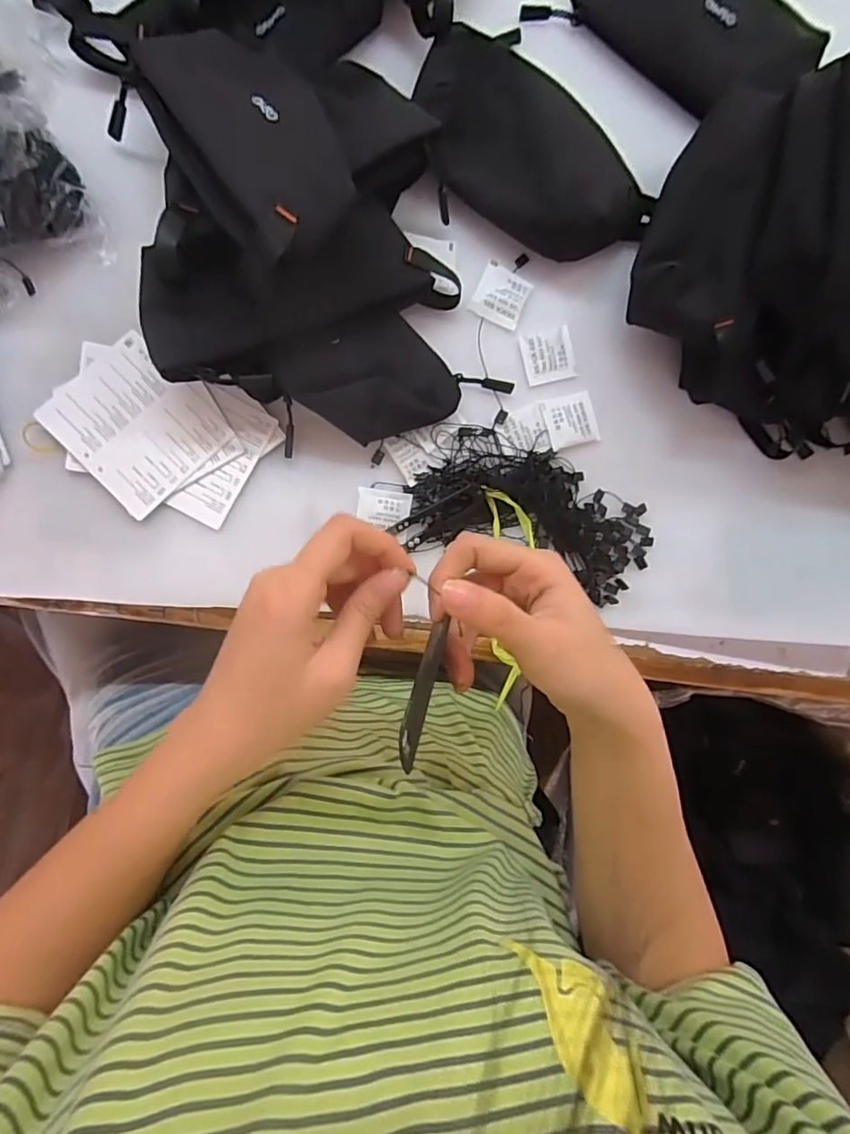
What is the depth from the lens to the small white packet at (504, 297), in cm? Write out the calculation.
Edge pixels: (512, 271), (488, 322)
True size parallel to the image plane ≈ 4.3 cm
Apparent size = √((512 − 488)² + (322 − 271)²) = 56 px
Focal length ≈ 550 px
Distance = focal length × true size ÷ apparent size = 550 × 4.3 ÷ 56 = 42.2 cm
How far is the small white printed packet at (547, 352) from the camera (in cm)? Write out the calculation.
Edge pixels: (542, 331), (554, 383)
True size parallel to the image plane ≈ 4.1 cm
Apparent size = √((554 − 542)² + (383 − 331)²) = 53 px
Distance = focal length × true size ÷ apparent size = 550 × 4.1 ÷ 53 = 42.5 cm
